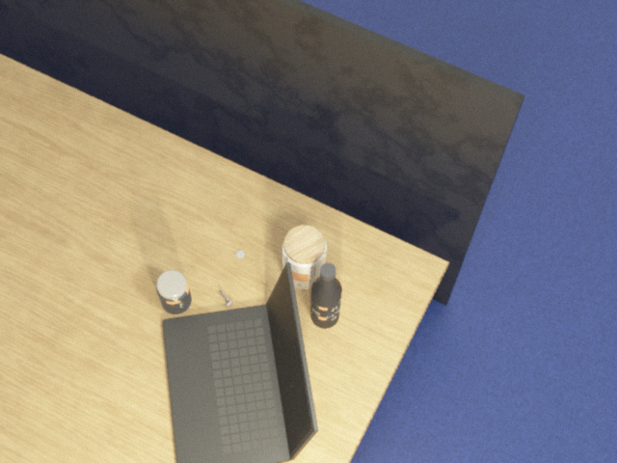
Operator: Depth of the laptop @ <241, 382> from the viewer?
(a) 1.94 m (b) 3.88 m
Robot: a
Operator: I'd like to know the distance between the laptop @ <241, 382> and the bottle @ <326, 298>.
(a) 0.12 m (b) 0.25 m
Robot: b
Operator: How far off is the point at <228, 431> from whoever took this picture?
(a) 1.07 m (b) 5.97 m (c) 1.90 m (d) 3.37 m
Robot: c
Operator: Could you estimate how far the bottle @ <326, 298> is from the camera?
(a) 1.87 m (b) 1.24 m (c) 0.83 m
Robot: a
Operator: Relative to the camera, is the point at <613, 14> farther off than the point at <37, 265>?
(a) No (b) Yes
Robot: b
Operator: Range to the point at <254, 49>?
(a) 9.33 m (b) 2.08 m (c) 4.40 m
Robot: b
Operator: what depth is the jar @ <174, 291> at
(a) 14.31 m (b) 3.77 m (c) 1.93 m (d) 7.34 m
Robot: c
